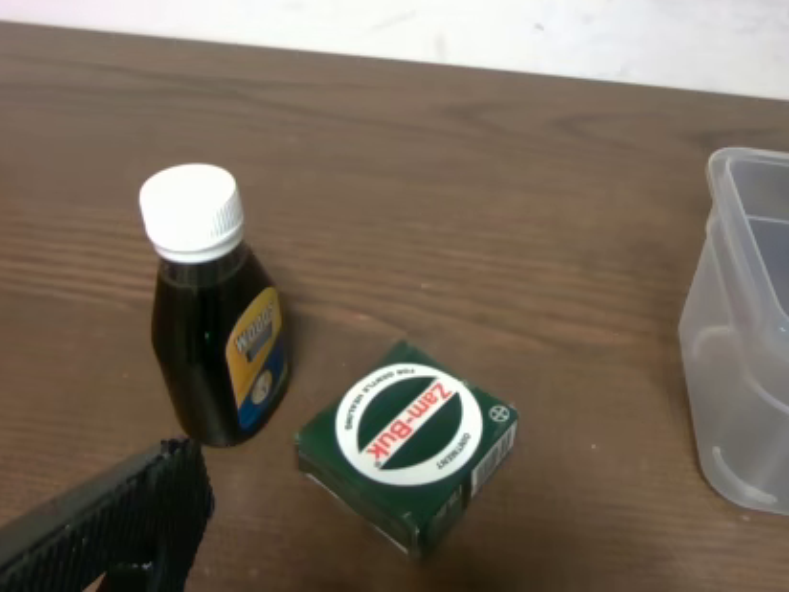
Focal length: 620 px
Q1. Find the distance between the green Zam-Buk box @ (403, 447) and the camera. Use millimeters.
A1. 230 millimeters

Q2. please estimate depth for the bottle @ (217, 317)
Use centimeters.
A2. 21.5 centimeters

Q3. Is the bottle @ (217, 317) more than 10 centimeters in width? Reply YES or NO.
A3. NO

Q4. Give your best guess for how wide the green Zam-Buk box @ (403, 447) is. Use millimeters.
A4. 63 millimeters

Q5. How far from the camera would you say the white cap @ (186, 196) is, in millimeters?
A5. 201 millimeters

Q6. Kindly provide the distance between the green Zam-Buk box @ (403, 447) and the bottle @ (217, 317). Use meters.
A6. 0.081 meters

